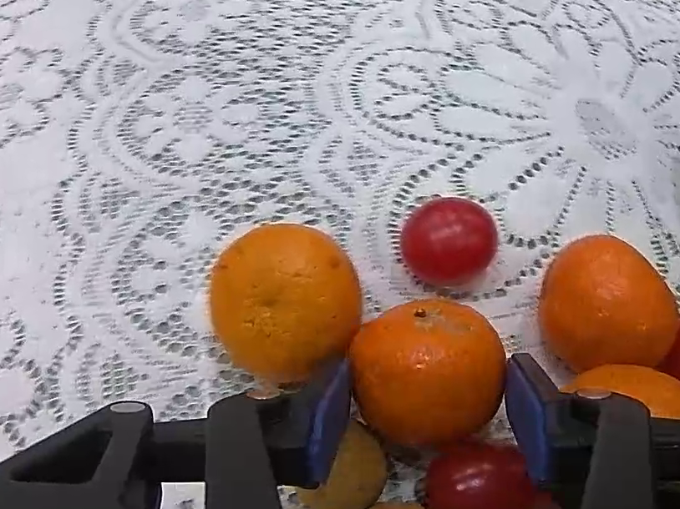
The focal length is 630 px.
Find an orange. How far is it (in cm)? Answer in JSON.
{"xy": [285, 290], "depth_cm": 16.4}
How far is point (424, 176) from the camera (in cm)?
24.3
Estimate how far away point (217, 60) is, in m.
0.263
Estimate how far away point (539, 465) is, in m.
0.108
